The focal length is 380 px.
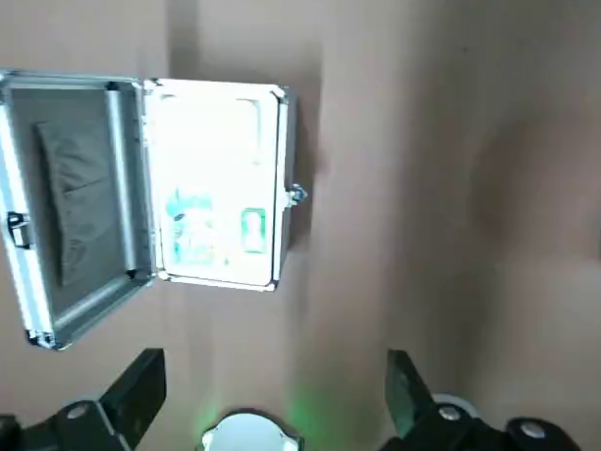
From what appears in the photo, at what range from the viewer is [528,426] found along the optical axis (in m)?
0.090

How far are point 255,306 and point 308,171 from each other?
24.9cm

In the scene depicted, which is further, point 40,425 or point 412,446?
point 40,425

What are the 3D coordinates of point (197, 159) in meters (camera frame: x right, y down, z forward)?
(-0.124, -0.079, 0.460)

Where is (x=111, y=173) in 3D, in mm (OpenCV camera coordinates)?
(-218, -60, 436)

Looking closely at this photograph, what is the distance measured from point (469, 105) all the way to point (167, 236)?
43.9cm

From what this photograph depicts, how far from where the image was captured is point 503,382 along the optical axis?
2.136ft

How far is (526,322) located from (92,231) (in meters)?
0.643

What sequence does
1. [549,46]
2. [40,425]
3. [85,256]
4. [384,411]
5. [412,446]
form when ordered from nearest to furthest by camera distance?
[412,446] → [40,425] → [85,256] → [549,46] → [384,411]

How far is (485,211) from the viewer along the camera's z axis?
557 mm

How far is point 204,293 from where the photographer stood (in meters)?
0.648

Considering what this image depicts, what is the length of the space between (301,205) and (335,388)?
13.76 inches

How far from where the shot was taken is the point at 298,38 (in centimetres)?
50.5

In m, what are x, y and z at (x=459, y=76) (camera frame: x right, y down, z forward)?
(0.208, -0.196, 0.502)

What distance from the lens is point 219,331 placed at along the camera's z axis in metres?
0.671

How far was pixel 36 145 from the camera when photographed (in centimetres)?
33.7

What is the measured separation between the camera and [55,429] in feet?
0.293

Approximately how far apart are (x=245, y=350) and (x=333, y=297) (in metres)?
0.192

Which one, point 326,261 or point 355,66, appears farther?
point 326,261

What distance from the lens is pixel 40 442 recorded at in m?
0.091

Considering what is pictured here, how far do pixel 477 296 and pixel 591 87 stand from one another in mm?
323

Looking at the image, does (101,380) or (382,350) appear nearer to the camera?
(382,350)

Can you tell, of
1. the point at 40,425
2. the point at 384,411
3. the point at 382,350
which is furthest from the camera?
the point at 384,411
